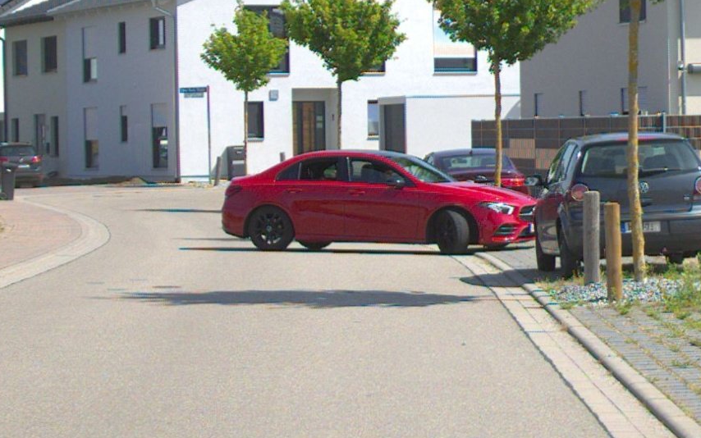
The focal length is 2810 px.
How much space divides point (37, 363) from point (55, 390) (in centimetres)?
196

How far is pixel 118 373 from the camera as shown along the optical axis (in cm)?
1800

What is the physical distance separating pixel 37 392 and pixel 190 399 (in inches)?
41.0

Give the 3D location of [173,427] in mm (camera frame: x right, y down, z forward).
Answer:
(-919, 1080, 14723)

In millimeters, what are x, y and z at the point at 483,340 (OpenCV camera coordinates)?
(981, 897, 20820)

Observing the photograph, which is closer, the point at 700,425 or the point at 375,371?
the point at 700,425

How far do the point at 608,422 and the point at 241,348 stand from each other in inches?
216

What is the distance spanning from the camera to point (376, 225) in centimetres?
3889

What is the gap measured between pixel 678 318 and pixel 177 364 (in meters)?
5.04

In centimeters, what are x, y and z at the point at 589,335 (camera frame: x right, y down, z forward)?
(182, 89, 2137)

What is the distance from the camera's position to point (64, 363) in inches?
732

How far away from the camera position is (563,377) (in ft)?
58.6

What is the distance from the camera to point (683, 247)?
92.5 ft

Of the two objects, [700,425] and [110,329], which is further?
[110,329]

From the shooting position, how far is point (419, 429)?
579 inches

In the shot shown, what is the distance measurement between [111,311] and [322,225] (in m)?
15.3

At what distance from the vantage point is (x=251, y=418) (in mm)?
15146

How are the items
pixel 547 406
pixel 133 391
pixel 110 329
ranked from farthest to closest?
pixel 110 329 > pixel 133 391 > pixel 547 406

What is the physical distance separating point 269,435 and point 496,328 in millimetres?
8016

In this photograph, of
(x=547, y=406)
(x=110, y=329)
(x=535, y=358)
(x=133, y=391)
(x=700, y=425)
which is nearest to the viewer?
(x=700, y=425)

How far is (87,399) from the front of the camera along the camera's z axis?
16.2 meters

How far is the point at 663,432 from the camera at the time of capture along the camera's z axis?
14605 mm
